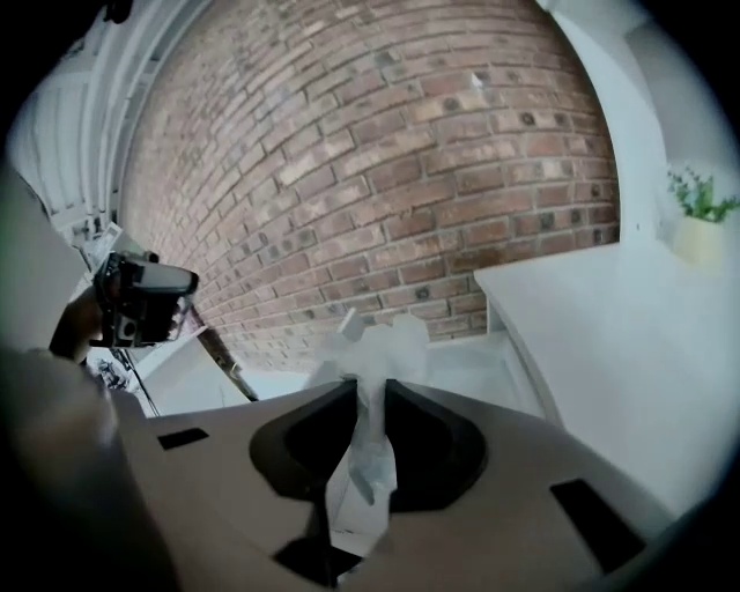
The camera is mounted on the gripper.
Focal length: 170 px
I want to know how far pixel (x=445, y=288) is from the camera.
44.1 cm
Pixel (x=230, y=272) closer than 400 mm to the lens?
No
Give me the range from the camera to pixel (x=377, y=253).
44.3 cm
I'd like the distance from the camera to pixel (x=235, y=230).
51.7 cm
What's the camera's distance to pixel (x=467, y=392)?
29.4 cm
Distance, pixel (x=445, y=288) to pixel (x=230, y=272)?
80.8 cm
